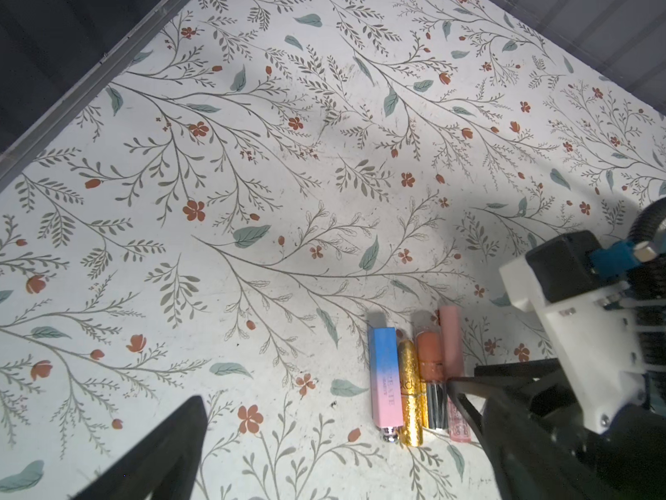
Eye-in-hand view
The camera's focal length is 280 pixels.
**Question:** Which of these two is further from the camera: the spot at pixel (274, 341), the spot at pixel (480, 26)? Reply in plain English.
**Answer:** The spot at pixel (480, 26) lies farther out.

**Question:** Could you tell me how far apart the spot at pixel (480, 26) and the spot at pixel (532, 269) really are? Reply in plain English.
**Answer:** Just about 382 millimetres.

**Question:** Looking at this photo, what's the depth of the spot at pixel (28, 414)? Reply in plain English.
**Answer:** I'd estimate 191 millimetres.

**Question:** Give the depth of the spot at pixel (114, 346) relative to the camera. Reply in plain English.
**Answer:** Close to 209 millimetres.

